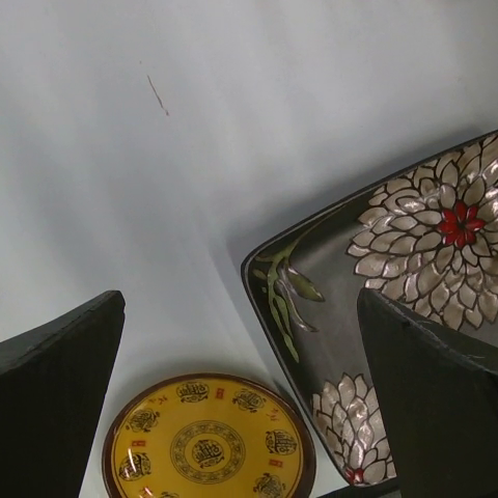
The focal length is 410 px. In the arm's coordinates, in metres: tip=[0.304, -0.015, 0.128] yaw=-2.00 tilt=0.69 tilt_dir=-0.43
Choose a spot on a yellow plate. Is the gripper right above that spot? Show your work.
Yellow plate: at (202, 435)
Where the gripper would land: (241, 244)
Error right in the picture: about -0.030 m
Error up in the picture: about -0.142 m
Picture right, in the arm's axes = (cos(yaw), sin(yaw)) = (cos(-2.00), sin(-2.00)) = (-0.416, -0.909)
Picture up, in the arm's axes = (-sin(yaw), cos(yaw)) = (0.909, -0.416)
Move = error right * picture right + error up * picture up = -0.030 * (-0.416, -0.909) + (-0.142) * (0.909, -0.416) = (-0.117, 0.086) m
Goal = tip + move = (0.304, -0.015) + (-0.117, 0.086) = (0.187, 0.071) m
Distance to move = sqrt((-0.117)^2 + 0.086^2) = 0.145 m
Lined up (within 0.02 m)? 0.145 >= 0.02, so no
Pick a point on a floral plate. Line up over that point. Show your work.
Floral plate: at (461, 238)
Where the gripper would land: (241, 244)
Error right in the picture: about 0.141 m
Error up in the picture: about 0.004 m
Picture right, in the arm's axes = (cos(yaw), sin(yaw)) = (cos(-2.00), sin(-2.00)) = (-0.416, -0.909)
Picture up, in the arm's axes = (-sin(yaw), cos(yaw)) = (0.909, -0.416)
Move = error right * picture right + error up * picture up = 0.141 * (-0.416, -0.909) + 0.004 * (0.909, -0.416) = (-0.055, -0.130) m
Goal = tip + move = (0.304, -0.015) + (-0.055, -0.130) = (0.249, -0.145) m
Distance to move = sqrt((-0.055)^2 + (-0.130)^2) = 0.141 m
Lined up to begin with (within 0.02 m)? 0.141 >= 0.02, so no
